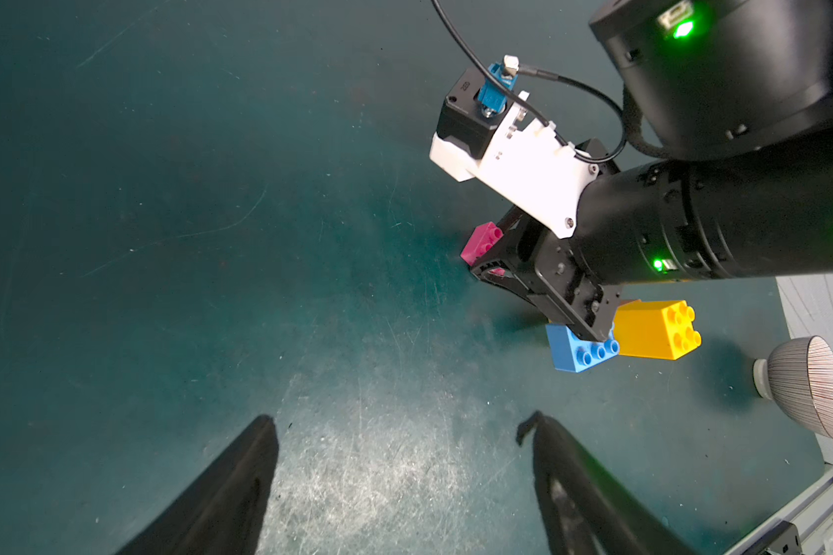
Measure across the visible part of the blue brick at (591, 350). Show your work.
Actual size ≈ 5.0 cm
Edge pixels: (550, 347), (618, 352)
Size in the image = √((618 - 550)² + (352 - 347)²) = 68 px
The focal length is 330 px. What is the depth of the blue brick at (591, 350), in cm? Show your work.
Depth = focal length · actual size / size in the image = 330 · 5.0 / 68 = 24.3 cm
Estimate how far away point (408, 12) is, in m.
0.290
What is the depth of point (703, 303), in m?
0.427
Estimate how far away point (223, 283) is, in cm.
19.0
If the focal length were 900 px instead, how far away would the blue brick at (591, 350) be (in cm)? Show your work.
Depth = focal length · actual size / size in the image = 900 · 5.0 / 68 = 66.2 cm
